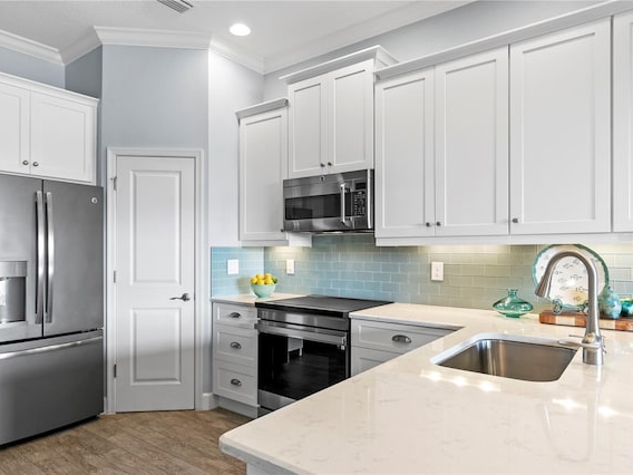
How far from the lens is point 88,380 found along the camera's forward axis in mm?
3153

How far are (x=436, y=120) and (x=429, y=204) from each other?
50 cm

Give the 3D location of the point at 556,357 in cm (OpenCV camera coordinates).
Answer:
(96, 48, 179)

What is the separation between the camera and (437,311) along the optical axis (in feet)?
9.24

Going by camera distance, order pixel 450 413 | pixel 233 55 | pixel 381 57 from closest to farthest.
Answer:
pixel 450 413 < pixel 381 57 < pixel 233 55

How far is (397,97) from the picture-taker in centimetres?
283

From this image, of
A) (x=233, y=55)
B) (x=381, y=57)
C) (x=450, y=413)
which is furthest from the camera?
(x=233, y=55)

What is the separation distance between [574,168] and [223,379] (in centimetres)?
275

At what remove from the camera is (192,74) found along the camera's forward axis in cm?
350

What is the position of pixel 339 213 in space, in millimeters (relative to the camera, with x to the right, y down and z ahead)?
(157, -166, 3051)

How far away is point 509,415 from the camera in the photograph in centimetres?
102

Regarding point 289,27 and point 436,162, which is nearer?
point 436,162

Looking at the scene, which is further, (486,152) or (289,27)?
(289,27)

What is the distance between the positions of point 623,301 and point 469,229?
805mm

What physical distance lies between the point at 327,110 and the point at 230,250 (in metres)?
1.41

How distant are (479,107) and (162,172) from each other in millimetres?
2340

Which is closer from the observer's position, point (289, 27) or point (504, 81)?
point (504, 81)

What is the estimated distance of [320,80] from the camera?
3155 millimetres

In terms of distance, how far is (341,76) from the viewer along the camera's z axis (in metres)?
3.05

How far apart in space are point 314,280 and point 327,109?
139cm

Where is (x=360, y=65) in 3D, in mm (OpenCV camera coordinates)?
(294, -1156, 2966)

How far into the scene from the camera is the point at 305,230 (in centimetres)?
324

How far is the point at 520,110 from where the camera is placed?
94.4 inches
